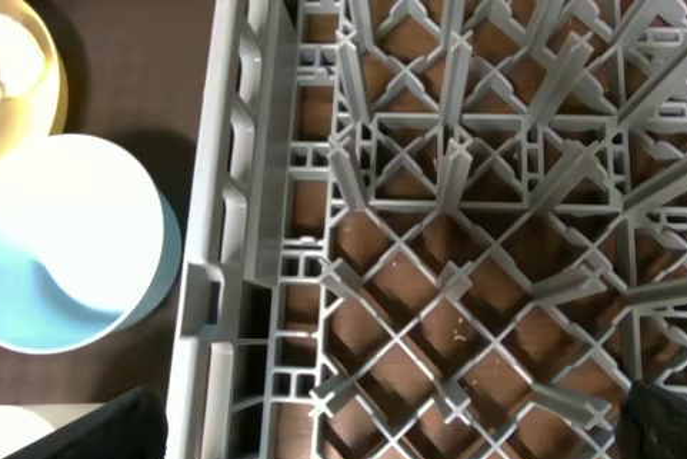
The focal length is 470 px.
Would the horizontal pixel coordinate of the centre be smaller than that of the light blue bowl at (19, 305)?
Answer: no
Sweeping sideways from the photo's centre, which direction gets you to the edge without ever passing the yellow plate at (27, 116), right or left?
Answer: right
